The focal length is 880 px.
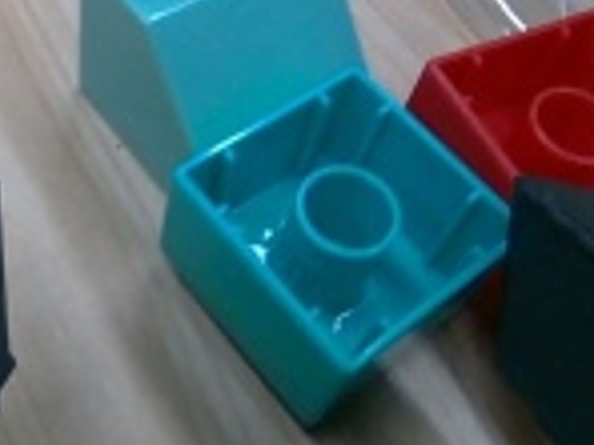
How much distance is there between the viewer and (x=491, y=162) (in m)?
0.115

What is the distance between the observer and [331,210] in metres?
0.111

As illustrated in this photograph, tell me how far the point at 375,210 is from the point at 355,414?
0.027 metres

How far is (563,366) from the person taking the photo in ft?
0.285

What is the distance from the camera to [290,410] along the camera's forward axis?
0.371 ft

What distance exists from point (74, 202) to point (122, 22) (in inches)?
1.12

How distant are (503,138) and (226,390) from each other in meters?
0.051

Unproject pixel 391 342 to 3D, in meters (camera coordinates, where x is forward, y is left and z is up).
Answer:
(0.099, -0.010, -0.013)

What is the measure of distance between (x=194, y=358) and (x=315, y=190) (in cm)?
2.8

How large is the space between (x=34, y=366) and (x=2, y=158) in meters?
0.033

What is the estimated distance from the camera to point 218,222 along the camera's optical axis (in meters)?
0.103

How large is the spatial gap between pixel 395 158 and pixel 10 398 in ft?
0.191

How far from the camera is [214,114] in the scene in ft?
0.365

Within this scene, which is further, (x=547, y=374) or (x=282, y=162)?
(x=282, y=162)

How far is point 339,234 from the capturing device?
0.113 meters

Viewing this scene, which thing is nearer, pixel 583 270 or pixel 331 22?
pixel 583 270

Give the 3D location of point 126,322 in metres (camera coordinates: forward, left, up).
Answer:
(0.116, 0.023, -0.013)

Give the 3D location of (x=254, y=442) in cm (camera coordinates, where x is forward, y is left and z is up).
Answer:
(11.2, 0.6, -2.8)

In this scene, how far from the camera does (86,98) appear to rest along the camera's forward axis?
0.133 metres

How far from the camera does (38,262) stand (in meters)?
0.117
